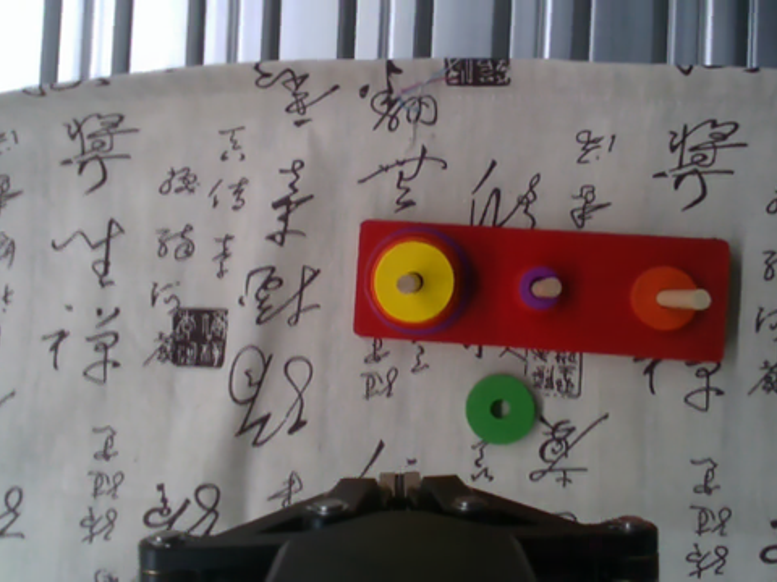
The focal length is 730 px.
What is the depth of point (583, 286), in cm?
35.8
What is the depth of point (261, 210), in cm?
38.0
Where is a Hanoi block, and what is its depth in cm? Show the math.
Position in the image: (478, 285)
Edges: (356, 278), (728, 301)
Apparent size = sqrt((728 - 356)^2 + (301 - 278)^2) = 373 px
Real size: about 17.9 cm
Distance = focal length * real size / apparent size = 730 * 17.9 / 373 = 35.0 cm
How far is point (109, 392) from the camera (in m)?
0.38
